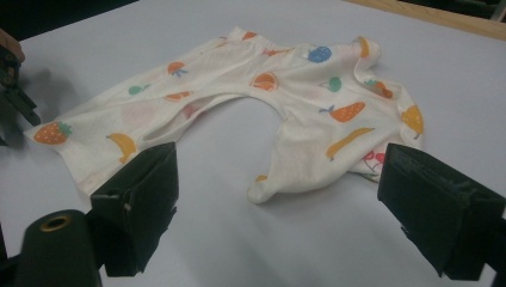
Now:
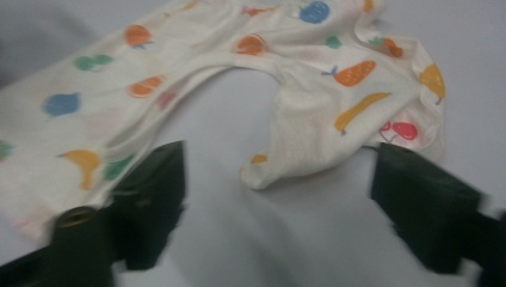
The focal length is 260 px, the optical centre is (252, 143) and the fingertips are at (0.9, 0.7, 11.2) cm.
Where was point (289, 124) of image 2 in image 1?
[286, 151]
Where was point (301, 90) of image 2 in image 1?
[299, 125]
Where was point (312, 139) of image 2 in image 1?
[305, 163]
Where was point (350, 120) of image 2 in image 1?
[338, 149]
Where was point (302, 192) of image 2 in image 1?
[296, 207]
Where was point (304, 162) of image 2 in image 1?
[298, 180]
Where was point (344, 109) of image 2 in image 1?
[335, 140]
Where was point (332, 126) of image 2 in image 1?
[323, 153]
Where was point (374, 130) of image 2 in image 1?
[358, 158]
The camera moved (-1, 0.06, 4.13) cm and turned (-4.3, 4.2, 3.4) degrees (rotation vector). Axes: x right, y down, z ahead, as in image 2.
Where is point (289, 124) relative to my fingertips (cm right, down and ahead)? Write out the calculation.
Match in image 1: (286, 151)
Lens distortion: small
Corrected for the turn = (286, 151) rotated by (4.3, -4.2, -3.4) degrees = (267, 130)
Disparity in x = 267 - 289 = -22 px
Pixels from centre = 267 - 252 = 15 px
Depth = (focal length * move right - pixels from centre * move ahead) / disparity = (260 * (-1) - 15 * 4.13) / (-22) = (-260 - 61.95) / (-22) = -321.95 / (-22) = 14.6 cm
Right of the camera = (x - centre x) * depth / focal length = (289 - 252) * 14.6 / 260 = 2.1 cm
Down from the camera = (y - centre y) * depth / focal length = (124 - 143) * 14.6 / 260 = -1.1 cm
Offset = (right, down, depth) - fingertips = (2.1, -1.1, 14.6) - (0.9, 0.7, 11.2) = (1.2, -1.8, 3.4) cm
Is that point where the fingertips would close? no
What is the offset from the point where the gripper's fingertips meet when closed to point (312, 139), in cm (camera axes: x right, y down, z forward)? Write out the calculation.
Match in image 1: (305, 163)
Lens distortion: small
Corrected for the turn = (305, 163) rotated by (4.3, -4.2, -3.4) degrees = (286, 141)
Disparity in x = 286 - 312 = -26 px
Pixels from centre = 286 - 252 = 34 px
Depth = (focal length * move right - pixels from centre * move ahead) / disparity = (260 * (-1) - 34 * 4.13) / (-26) = (-260 - 140.42) / (-26) = -400.42 / (-26) = 15.4 cm
Right of the camera = (x - centre x) * depth / focal length = (312 - 252) * 15.4 / 260 = 3.6 cm
Down from the camera = (y - centre y) * depth / focal length = (139 - 143) * 15.4 / 260 = -0.2 cm
Offset = (right, down, depth) - fingertips = (3.6, -0.2, 15.4) - (0.9, 0.7, 11.2) = (2.7, -0.9, 4.2) cm
Is that point where the fingertips would close? no
